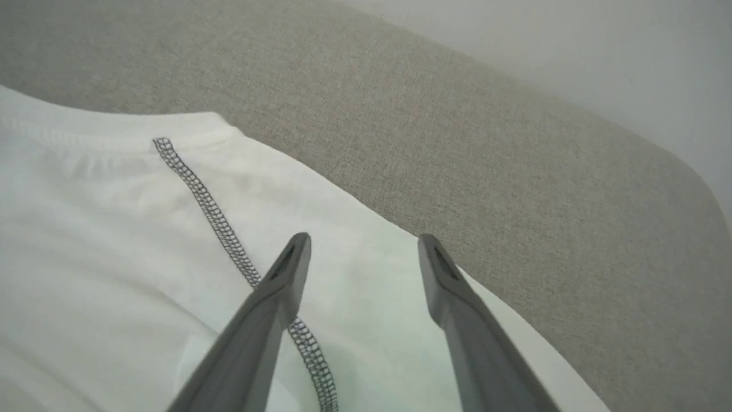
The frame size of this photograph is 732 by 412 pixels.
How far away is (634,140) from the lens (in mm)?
267

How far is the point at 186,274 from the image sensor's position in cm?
12.4

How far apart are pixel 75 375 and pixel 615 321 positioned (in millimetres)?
283

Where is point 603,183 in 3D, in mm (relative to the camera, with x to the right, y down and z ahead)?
(196, -18, 225)

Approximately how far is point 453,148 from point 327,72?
107mm

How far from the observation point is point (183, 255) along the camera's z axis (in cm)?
12.8

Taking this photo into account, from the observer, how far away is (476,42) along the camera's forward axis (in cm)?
34.8

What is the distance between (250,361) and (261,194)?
10.0cm

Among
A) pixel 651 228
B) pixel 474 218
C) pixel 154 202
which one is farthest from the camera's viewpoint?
pixel 651 228

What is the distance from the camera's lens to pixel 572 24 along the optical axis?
0.294 m

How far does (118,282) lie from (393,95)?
0.640ft

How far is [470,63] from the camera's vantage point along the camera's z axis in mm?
258

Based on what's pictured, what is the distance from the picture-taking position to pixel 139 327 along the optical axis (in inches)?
4.43

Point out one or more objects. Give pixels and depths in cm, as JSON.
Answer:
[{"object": "garment", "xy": [114, 240], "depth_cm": 12.4}]

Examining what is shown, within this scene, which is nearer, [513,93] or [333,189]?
[333,189]

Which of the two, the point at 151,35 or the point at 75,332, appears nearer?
the point at 75,332

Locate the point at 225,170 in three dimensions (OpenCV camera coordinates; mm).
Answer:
(-73, -18, 149)

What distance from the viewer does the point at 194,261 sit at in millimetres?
128
